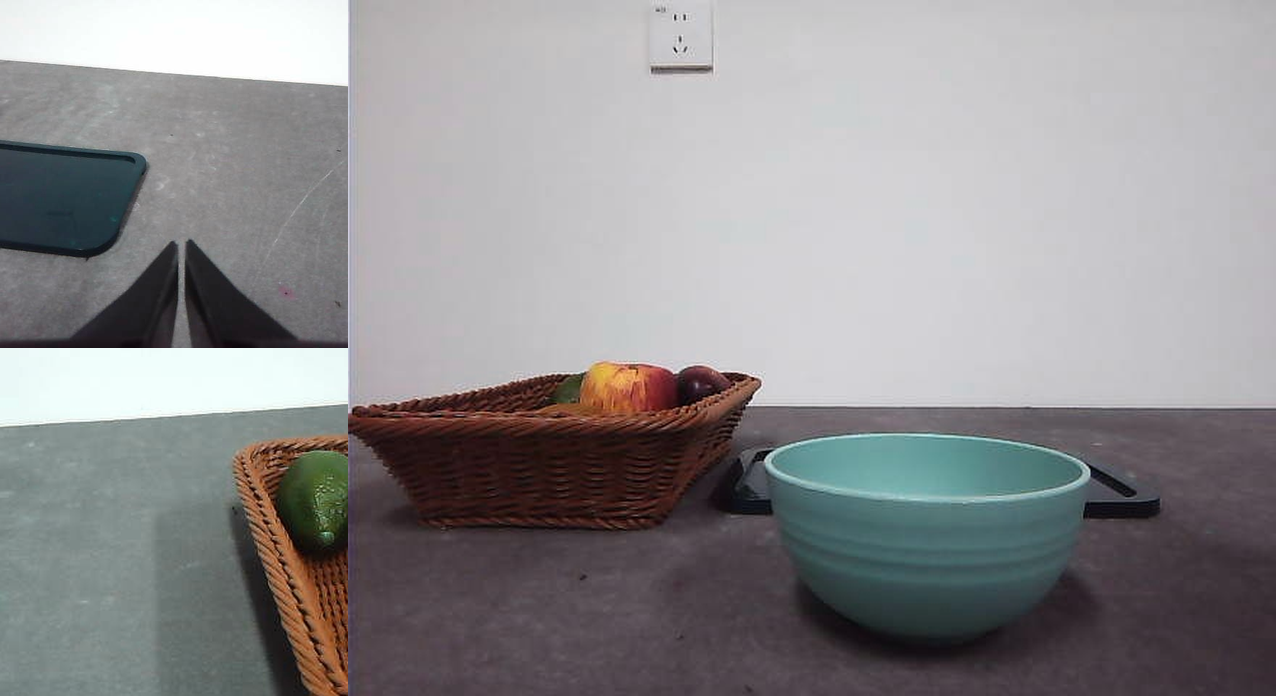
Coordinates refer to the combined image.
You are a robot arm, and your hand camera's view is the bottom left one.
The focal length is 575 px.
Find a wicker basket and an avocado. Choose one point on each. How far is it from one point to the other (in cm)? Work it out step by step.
Wicker basket: at (332, 654), depth ≈ 22.4 cm
Avocado: at (322, 499), depth ≈ 35.5 cm
Difference across the image ≈ 8.8 cm
Depth difference = 35.5 - 22.4 = 13.1 cm
Straight-line distance = √(difference across the image² + depth difference²) = √(8.8² + 13.1²) = 15.8 cm
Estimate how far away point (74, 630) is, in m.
0.349
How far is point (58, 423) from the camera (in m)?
0.708
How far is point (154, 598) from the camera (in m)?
0.371
